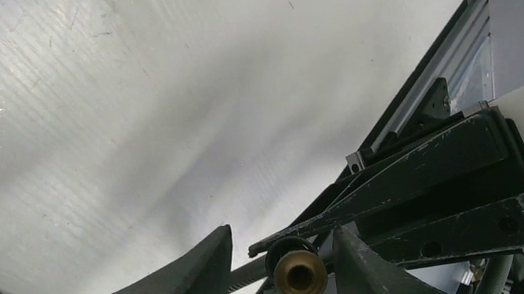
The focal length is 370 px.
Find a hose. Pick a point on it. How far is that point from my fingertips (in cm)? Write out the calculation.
Where the fingertips would meet: pixel (282, 234), depth ≈ 14.9 cm
Hose: pixel (490, 288), depth ≈ 75.0 cm
Ahead = object depth - fingertip depth = 75.0 - 14.9 = 60.1 cm
Right of the fingertips ≈ 42.4 cm
Down from the fingertips ≈ 18.4 cm
Total distance = sqrt(ahead^2 + right^2 + down^2) = sqrt(60.1^2 + 42.4^2 + 18.4^2) = 75.8 cm
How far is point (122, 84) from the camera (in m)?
0.203
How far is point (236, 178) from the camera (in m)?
0.279
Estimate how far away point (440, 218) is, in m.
0.178
